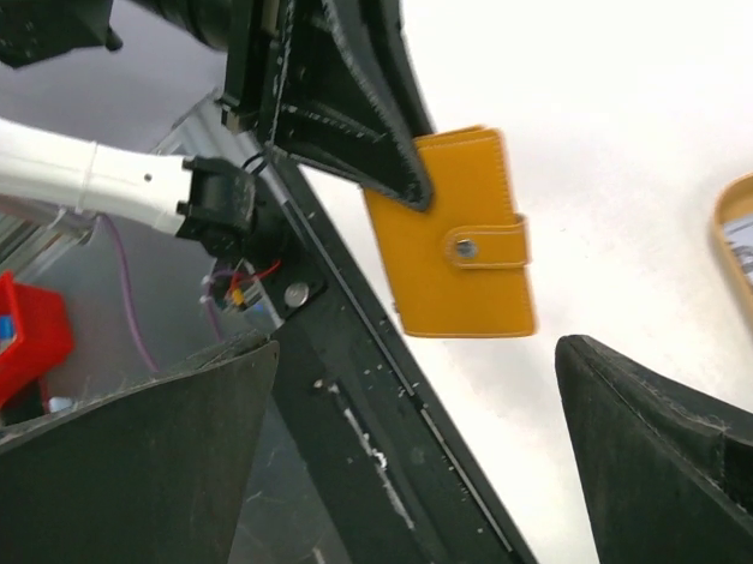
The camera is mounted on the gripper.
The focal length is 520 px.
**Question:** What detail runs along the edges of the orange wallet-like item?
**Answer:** A line of stitching runs along its edges.

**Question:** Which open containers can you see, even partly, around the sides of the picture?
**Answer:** A red bin and a tan tray

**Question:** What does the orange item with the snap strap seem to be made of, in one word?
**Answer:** Leather

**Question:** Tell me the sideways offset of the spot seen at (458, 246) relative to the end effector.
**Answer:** 19 millimeters right

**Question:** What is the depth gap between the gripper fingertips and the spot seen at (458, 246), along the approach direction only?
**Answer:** 86 millimeters

